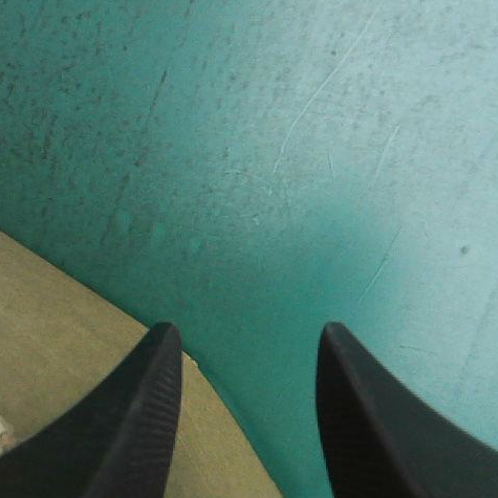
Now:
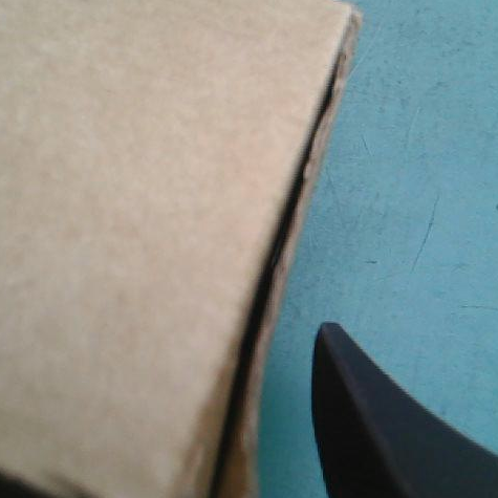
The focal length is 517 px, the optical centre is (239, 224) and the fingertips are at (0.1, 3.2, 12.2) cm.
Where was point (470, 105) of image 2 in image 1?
[459, 128]
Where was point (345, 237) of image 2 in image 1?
[293, 264]
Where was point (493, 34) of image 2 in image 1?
out of view
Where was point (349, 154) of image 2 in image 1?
[311, 175]
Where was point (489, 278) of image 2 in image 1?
[434, 322]
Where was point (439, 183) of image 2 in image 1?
[403, 217]
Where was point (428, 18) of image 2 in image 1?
[434, 8]
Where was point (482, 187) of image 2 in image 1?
[452, 224]
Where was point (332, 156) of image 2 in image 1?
[294, 175]
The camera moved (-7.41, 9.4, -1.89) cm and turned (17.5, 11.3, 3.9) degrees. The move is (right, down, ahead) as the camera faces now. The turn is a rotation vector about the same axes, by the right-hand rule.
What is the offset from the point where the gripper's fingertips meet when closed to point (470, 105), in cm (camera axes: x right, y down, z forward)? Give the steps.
Same point in image 1: (459, 128)
Lens distortion: small
With the camera's turn undone = (459, 128) rotated by (-17.5, -11.3, -3.9) degrees = (343, 278)
Parallax in y = 278 − 105 = 173 px
Pixels from centre = 278 − 224 = 54 px
Depth = (focal length × move down − pixels from centre × move ahead) / parallax = (517 × 9.4 − 54 × (-1.89)) / 173 = (4859.8 − (-102.06)) / 173 = 4961.86 / 173 = 28.7 cm
Right of the camera ≈ 12.7 cm
Down from the camera ≈ -6.5 cm
Offset = (right, down, depth) − fingertips = (12.7, -6.5, 28.7) − (0.1, 3.2, 12.2) = (12.6, -9.7, 16.5) cm
Between the fingers? no
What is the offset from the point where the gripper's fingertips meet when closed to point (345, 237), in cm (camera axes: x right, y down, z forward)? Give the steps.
Same point in image 1: (293, 264)
Lens distortion: small
With the camera's turn undone = (293, 264) rotated by (-17.5, -11.3, -3.9) degrees = (199, 432)
Parallax in y = 432 − 237 = 195 px
Pixels from centre = 432 − 224 = 208 px
Depth = (focal length × move down − pixels from centre × move ahead) / parallax = (517 × 9.4 − 208 × (-1.89)) / 195 = (4859.8 − (-393.12)) / 195 = 5252.92 / 195 = 26.9 cm
Right of the camera = (x − centre x) × depth / focal length = (345 − 239) × 26.9 / 517 = 5.5 cm
Down from the camera = (y − centre y) × depth / focal length = (237 − 224) × 26.9 / 517 = 0.7 cm
Offset = (right, down, depth) − fingertips = (5.5, 0.7, 26.9) − (0.1, 3.2, 12.2) = (5.4, -2.5, 14.7) cm
Between the fingers? no
